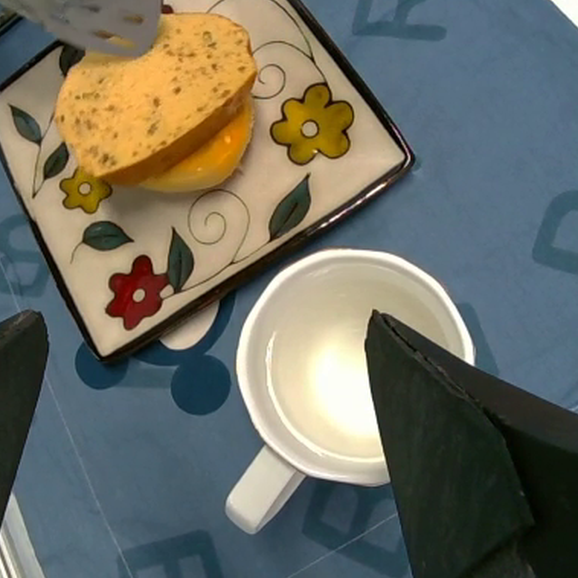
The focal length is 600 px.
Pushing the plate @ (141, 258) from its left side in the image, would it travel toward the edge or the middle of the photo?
the middle

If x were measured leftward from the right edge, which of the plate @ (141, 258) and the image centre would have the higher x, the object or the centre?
the object

